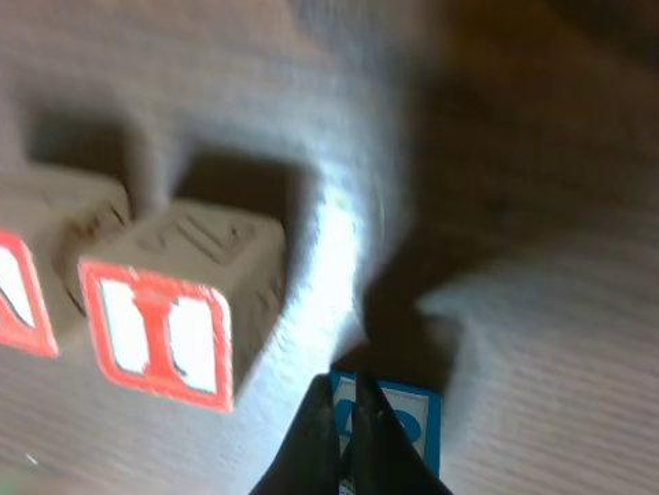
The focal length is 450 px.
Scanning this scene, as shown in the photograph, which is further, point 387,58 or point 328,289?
point 328,289

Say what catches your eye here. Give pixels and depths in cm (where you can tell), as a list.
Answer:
- blue-bordered cube (407,422)
- wooden table (584,343): 9.7 cm

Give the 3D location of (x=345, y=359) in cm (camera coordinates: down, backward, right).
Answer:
(2.9, -11.5, 0.4)

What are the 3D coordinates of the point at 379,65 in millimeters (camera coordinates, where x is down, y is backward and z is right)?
(-33, -81, 9)

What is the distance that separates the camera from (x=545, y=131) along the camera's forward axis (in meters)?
0.079

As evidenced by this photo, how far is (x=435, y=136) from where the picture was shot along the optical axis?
0.276ft

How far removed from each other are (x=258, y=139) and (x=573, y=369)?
3.40 inches

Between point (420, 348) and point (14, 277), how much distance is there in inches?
3.48

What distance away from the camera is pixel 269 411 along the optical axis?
132 millimetres

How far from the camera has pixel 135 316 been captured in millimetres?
83

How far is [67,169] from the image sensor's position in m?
0.108

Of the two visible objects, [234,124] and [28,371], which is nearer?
[234,124]

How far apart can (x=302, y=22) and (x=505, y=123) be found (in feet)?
0.135

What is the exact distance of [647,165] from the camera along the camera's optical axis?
7.8cm

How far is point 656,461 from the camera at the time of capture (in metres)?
0.106

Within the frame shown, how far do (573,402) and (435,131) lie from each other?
0.073m

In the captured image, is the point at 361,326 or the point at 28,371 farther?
the point at 28,371

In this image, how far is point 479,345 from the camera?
0.104 metres
